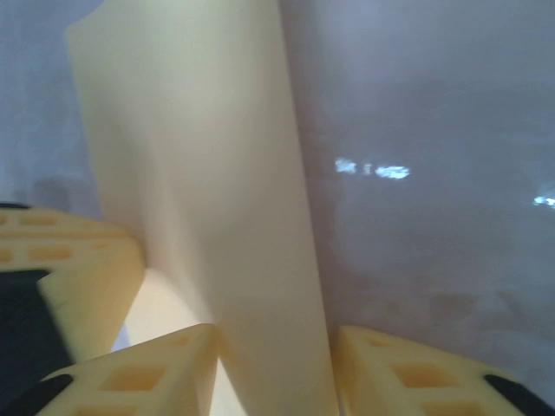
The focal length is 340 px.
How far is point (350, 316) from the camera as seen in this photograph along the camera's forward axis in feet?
0.293

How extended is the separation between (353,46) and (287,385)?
3.61 inches

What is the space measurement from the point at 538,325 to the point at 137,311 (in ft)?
0.387

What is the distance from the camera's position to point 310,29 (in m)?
0.080

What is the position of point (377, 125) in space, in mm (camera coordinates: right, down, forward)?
(23, -20, 78)

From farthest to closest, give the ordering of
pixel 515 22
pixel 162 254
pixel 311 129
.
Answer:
pixel 162 254 → pixel 311 129 → pixel 515 22

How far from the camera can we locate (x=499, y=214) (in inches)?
2.79

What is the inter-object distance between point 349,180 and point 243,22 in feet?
0.159

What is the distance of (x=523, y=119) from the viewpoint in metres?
0.066

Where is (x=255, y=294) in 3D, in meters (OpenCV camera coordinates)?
(-0.006, 0.024, 0.099)

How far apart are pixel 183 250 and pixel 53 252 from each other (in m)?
0.035

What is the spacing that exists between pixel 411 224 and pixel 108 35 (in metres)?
0.106

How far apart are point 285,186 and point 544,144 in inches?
2.20

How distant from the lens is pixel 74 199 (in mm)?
130

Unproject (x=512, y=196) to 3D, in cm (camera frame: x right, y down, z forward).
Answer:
(4.8, -0.3, 6.9)

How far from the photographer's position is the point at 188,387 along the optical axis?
0.068m

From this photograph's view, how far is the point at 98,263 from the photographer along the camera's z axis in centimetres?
9.2

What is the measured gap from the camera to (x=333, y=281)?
0.090 m

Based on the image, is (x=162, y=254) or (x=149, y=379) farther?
(x=162, y=254)

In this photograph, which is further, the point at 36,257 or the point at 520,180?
the point at 36,257

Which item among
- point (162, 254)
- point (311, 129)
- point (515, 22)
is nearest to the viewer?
point (515, 22)

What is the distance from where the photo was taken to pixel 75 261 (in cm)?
9.0

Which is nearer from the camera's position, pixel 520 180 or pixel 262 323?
pixel 520 180
